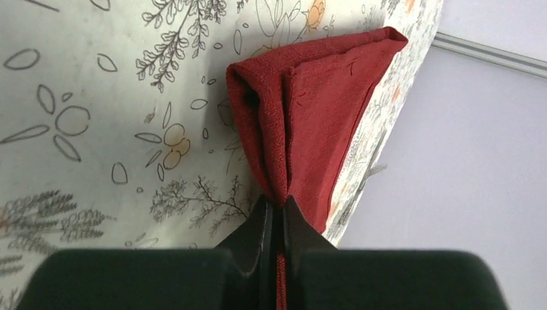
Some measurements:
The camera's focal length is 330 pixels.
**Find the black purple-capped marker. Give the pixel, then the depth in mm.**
no black purple-capped marker in this image

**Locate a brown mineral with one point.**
no brown mineral visible

